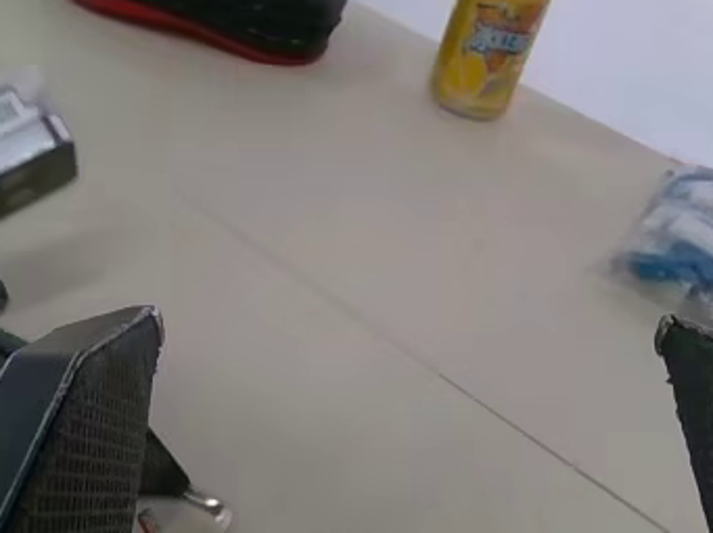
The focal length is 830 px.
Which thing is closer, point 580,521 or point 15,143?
point 15,143

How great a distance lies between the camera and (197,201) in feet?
1.471

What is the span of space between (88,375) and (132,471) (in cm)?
1.7

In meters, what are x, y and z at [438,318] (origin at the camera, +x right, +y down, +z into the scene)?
(0.041, 0.027, 0.427)

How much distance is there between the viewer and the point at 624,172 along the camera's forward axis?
665mm

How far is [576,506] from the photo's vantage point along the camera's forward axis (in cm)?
33.6

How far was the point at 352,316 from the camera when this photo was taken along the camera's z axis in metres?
0.406

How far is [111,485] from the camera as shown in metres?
0.079

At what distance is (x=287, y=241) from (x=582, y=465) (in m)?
0.189

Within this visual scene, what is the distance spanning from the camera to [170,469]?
0.265 metres

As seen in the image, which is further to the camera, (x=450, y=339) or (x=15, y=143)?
(x=450, y=339)

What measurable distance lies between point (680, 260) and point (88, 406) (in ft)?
1.546

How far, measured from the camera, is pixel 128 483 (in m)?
0.085

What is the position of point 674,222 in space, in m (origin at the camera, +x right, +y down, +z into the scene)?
(0.198, -0.027, 0.530)

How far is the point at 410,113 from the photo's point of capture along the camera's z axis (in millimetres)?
645

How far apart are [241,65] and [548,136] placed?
0.253 meters

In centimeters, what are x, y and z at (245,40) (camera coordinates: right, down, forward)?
(-8.2, -16.6, 60.7)

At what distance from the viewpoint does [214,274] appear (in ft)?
1.320

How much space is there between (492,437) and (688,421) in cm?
26.8

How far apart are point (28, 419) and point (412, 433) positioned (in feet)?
0.952
